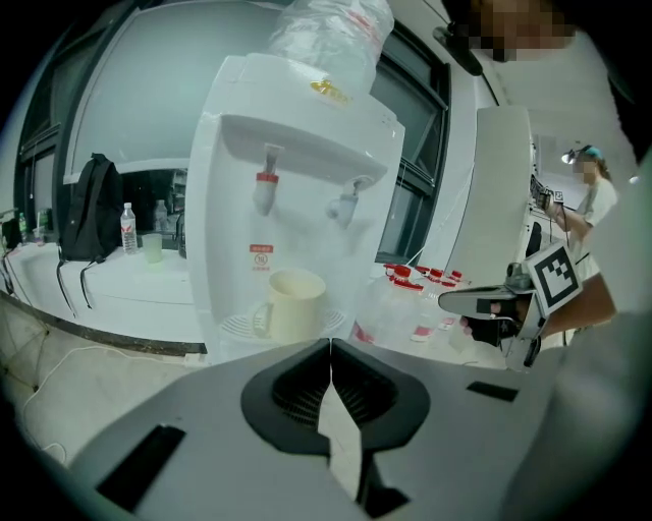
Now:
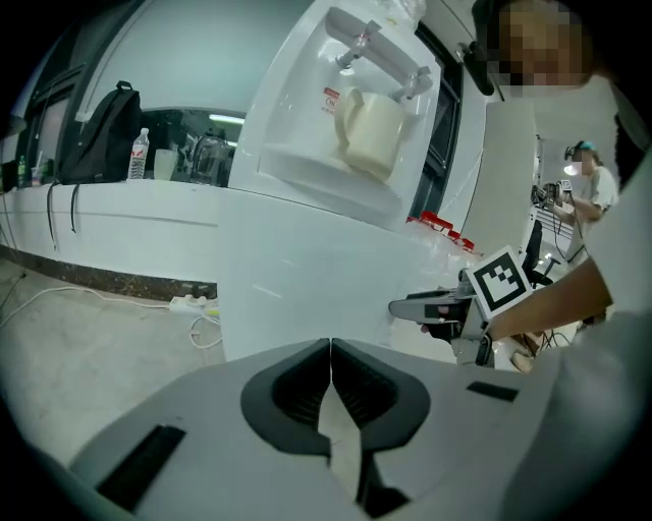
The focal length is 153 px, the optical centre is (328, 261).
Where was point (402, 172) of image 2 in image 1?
[346, 289]
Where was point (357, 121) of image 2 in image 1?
[272, 321]
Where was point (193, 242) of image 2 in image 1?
[193, 318]
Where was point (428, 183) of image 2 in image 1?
[417, 203]
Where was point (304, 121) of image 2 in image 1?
[241, 288]
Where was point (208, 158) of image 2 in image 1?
hidden
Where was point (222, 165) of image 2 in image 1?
hidden
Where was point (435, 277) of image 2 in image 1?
[405, 331]
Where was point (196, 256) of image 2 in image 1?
[198, 327]
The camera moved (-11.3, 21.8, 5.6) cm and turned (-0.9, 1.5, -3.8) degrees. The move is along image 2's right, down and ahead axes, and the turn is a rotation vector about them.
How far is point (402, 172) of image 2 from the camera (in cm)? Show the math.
Match in image 1: (346, 289)
Lens distortion: too large to triangulate
Depth by eye ~ 24.5 cm
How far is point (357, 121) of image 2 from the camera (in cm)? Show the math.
Match in image 1: (272, 321)
Lens distortion: too large to triangulate
Depth by eye ~ 12.8 cm
